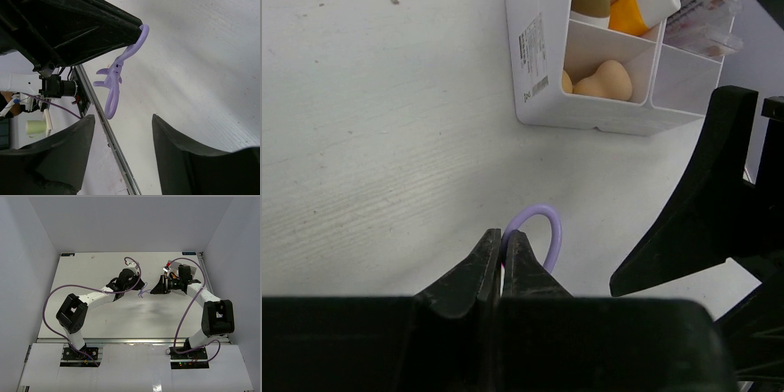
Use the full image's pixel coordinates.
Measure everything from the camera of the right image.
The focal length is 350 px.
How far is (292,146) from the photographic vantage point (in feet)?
0.77

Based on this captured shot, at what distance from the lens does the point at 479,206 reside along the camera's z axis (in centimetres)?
29.5

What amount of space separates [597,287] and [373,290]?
0.668 ft

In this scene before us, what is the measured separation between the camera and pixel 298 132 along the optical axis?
237 mm

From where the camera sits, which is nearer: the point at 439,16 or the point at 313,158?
the point at 313,158

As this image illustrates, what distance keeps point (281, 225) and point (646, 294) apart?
334 millimetres

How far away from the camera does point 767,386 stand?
44.4cm

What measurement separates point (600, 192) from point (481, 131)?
0.14 m

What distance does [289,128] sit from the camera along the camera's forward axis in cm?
23.6

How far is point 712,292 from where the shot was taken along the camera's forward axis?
16.79 inches

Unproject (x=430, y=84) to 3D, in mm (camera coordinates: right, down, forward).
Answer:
(-76, -93, 291)

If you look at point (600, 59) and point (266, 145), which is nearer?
point (266, 145)

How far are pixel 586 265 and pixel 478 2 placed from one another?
0.27 meters

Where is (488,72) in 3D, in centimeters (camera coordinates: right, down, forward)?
(-3.2, -11.1, 32.0)

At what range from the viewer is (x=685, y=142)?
1.464 feet

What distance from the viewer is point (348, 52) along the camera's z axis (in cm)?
26.2

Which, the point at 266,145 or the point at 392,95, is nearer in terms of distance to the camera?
the point at 266,145
